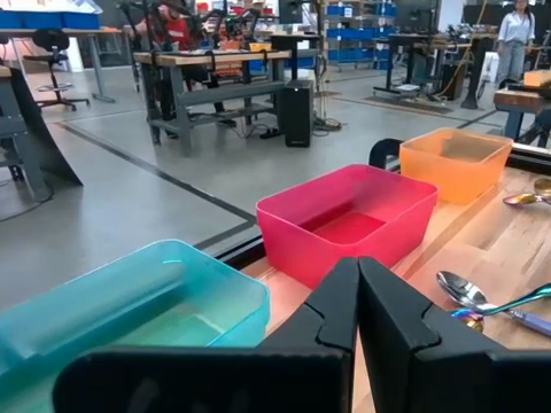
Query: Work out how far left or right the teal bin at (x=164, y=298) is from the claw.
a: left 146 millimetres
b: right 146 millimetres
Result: a: left 146 millimetres
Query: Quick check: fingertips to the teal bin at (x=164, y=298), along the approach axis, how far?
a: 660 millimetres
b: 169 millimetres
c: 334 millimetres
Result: b: 169 millimetres
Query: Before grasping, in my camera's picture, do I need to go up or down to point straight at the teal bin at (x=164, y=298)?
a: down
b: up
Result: a: down
